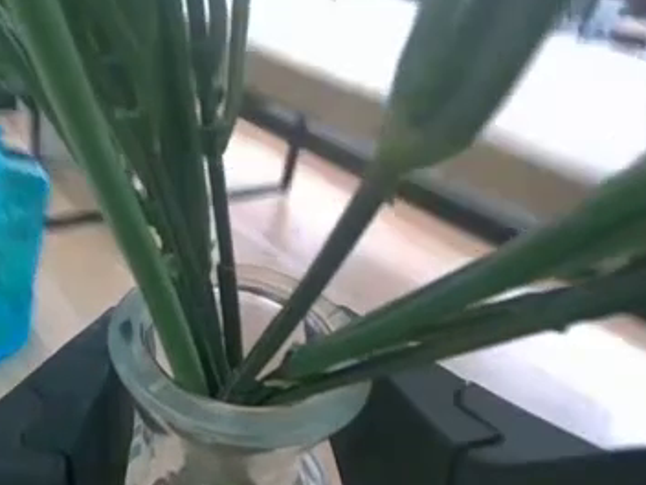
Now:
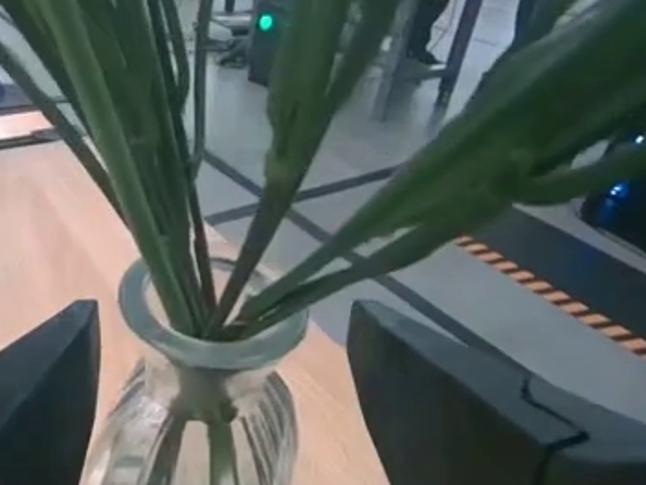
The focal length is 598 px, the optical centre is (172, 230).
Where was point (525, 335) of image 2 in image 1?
hidden
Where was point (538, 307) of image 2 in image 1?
hidden
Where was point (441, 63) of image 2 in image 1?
hidden
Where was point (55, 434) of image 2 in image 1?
on the gripper
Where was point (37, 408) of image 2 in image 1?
on the gripper
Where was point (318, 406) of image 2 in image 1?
hidden
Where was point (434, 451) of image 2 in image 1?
on the gripper
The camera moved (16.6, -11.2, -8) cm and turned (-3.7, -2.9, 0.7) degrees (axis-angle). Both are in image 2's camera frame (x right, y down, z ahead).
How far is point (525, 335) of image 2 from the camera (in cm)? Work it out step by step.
In image 1: hidden, so can't triangulate
Depth ≈ 176.6 cm
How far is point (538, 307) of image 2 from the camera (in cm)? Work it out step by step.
In image 1: hidden, so can't triangulate
Depth ≈ 188.0 cm
